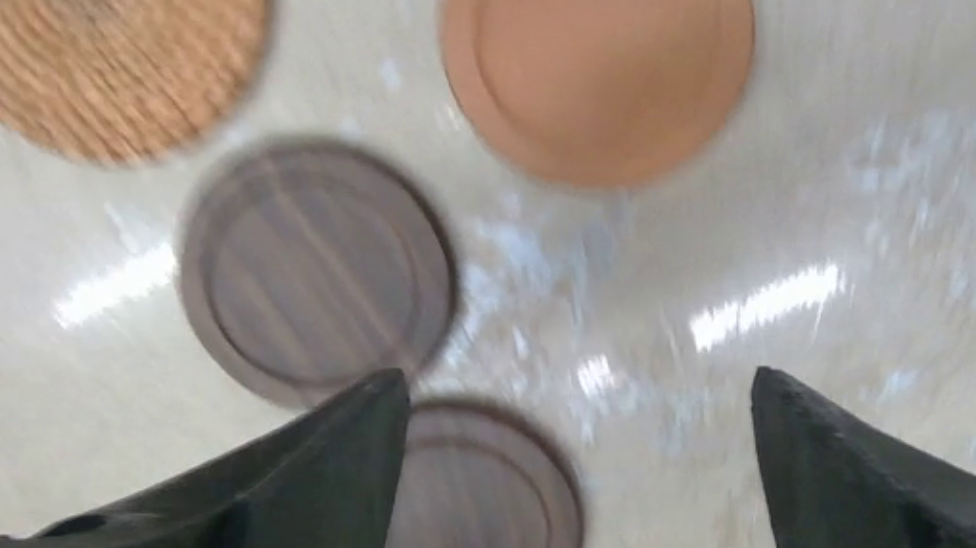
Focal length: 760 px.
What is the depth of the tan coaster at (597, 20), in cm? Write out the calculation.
Actual span ≈ 9.2 cm
Opposite edges: (440, 23), (754, 23)
Span in the image = 754 - 440 = 314 px
Depth = focal length * actual span / span in the image = 760 * 9.2 / 314 = 22.3 cm
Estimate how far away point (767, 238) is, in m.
0.235
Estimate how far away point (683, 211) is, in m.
0.234
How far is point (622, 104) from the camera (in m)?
0.225
